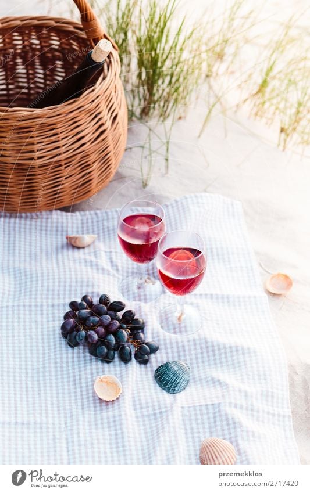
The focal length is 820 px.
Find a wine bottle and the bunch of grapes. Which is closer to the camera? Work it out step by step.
Wine bottle: pixel (74, 78), depth ≈ 141.7 cm
Bunch of grapes: pixel (106, 330), depth ≈ 126.0 cm
Comparison: 126.0 < 141.7
Answer: bunch of grapes
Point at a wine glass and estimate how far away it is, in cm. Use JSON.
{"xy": [180, 278], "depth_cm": 119.3}
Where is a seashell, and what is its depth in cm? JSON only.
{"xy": [217, 452], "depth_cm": 115.1}
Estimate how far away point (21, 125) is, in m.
1.29
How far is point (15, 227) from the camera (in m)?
1.47
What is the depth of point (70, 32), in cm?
152.0
